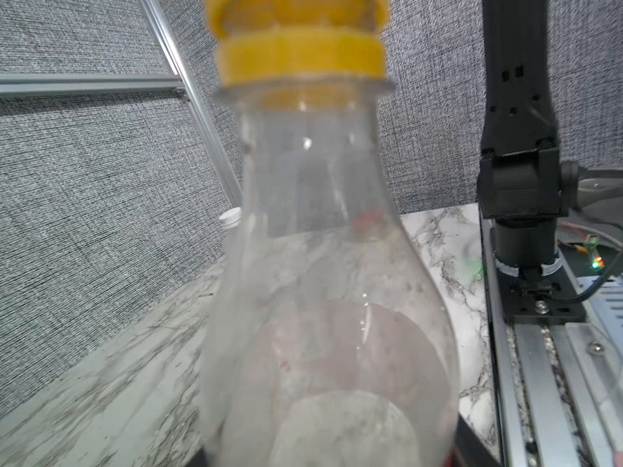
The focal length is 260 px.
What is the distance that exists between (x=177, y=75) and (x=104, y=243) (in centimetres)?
44.2

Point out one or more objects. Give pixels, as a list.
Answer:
- orange-yellow cap (301, 61)

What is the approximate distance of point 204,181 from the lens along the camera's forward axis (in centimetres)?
81.1

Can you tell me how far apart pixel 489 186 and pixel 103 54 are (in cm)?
81.9

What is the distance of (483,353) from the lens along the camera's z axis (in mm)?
236

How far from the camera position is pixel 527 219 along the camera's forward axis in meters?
0.266

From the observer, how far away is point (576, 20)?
391 mm

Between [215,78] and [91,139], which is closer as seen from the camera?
[91,139]

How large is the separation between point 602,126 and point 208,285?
85.8cm

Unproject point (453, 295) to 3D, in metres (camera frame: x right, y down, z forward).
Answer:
(0.181, 0.075, 0.315)

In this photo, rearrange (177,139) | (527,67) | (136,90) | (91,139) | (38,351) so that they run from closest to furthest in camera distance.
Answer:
(527,67) < (38,351) < (91,139) < (136,90) < (177,139)

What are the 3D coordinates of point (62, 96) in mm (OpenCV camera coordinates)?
(-503, -261, 599)

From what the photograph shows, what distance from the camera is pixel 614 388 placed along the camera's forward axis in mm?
170

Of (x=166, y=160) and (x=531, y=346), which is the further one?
(x=166, y=160)

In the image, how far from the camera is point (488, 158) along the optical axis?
25.7 cm

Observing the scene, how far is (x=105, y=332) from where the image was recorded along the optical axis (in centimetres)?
60.7

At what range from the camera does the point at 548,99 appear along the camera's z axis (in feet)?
0.685

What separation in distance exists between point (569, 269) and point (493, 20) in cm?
27.1
